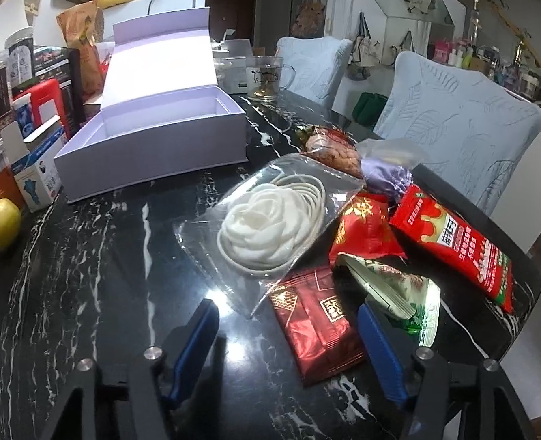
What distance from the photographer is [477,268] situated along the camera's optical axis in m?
0.141

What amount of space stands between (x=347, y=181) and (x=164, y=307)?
154 mm

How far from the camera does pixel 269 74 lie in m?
0.481

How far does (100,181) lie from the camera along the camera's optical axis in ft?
0.729

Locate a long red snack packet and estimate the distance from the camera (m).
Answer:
(454, 242), 0.156 m

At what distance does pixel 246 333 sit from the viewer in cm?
12.3

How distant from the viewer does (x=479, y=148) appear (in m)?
0.387

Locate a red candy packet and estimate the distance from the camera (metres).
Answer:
(363,227), 0.155 metres

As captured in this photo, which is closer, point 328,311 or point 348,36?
point 328,311

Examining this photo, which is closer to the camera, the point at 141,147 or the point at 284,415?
the point at 284,415

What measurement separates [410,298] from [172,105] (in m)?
0.449

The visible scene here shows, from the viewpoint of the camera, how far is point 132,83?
0.362 meters

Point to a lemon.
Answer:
[1, 225]

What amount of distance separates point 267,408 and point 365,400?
4.8 centimetres

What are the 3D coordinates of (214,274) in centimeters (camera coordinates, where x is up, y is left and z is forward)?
(-3.4, 3.5, 15.2)

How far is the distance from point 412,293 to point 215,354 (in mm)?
111

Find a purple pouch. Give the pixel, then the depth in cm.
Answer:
[389,174], 20.8 cm

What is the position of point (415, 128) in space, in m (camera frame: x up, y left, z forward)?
(0.242, -0.364, 0.528)

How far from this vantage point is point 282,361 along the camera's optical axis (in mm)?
111

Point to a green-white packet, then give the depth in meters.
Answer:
(396,295), 0.116 meters

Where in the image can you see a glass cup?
[265, 78]

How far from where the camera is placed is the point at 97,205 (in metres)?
0.213
